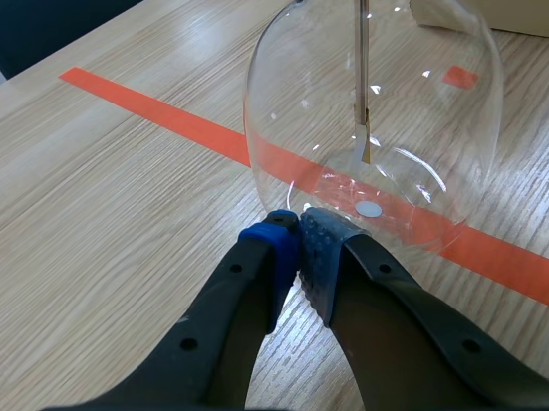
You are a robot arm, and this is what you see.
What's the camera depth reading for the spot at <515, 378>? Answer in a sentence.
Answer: The distance between the lens and the spot at <515, 378> is 6.0 cm.
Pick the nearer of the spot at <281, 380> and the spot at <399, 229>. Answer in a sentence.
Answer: Of the two, the spot at <281, 380> and the spot at <399, 229>, the one nearest the camera is the spot at <281, 380>.
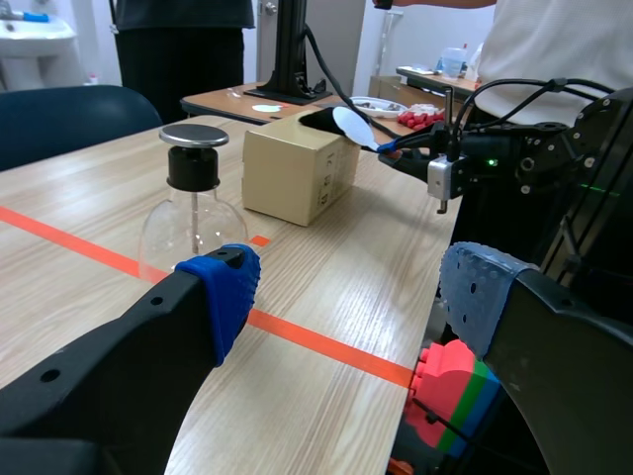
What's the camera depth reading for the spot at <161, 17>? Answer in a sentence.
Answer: The distance between the lens and the spot at <161, 17> is 116.6 cm.
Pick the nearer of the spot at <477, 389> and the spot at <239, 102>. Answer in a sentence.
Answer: Of the two, the spot at <477, 389> and the spot at <239, 102>, the one nearest the camera is the spot at <477, 389>.
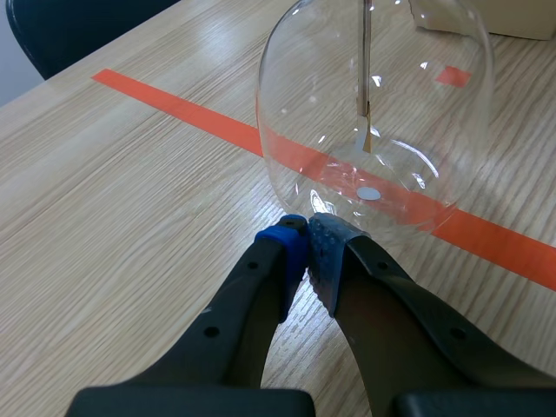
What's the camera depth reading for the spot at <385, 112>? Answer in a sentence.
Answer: The distance between the lens and the spot at <385, 112> is 21.8 cm.
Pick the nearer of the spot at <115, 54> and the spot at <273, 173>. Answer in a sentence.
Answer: Of the two, the spot at <115, 54> and the spot at <273, 173>, the one nearest the camera is the spot at <273, 173>.
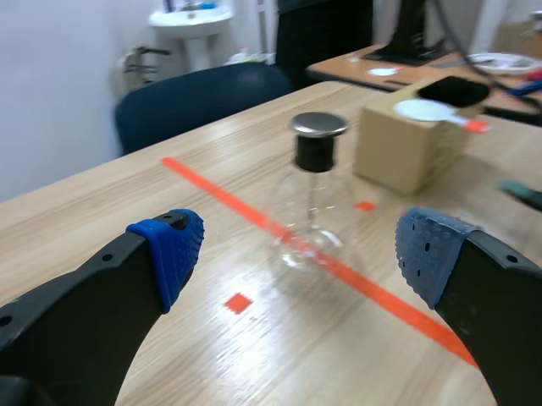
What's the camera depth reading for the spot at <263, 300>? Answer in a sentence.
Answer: The distance between the lens and the spot at <263, 300> is 32.7 cm.
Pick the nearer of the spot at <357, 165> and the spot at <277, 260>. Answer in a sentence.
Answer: Of the two, the spot at <357, 165> and the spot at <277, 260>, the one nearest the camera is the spot at <277, 260>.
